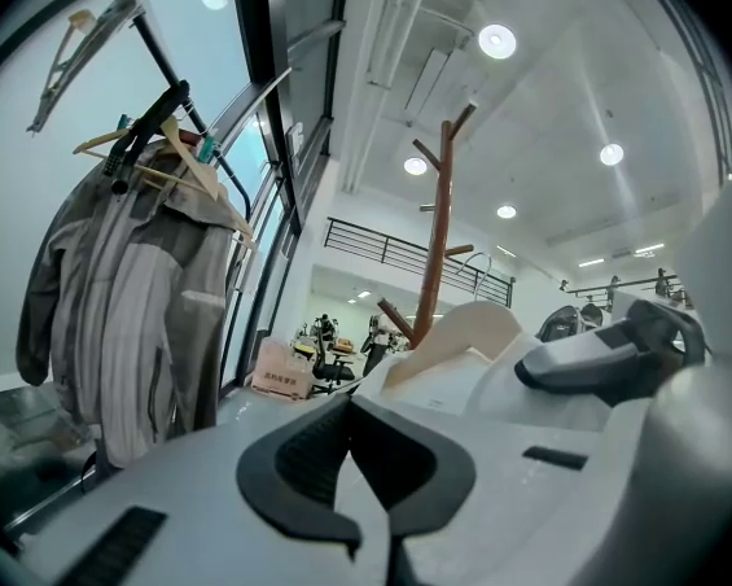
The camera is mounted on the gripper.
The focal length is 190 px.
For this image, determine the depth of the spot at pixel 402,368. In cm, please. The spot at pixel 402,368 sits about 21.9 cm away.
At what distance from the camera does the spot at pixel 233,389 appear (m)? The camera is 1.836 m from the spot at pixel 233,389.
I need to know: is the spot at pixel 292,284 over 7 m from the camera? No
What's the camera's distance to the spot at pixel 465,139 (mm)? Depth: 3208 mm.
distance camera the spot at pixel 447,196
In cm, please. Depth: 38.8 cm.
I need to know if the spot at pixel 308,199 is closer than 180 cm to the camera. No
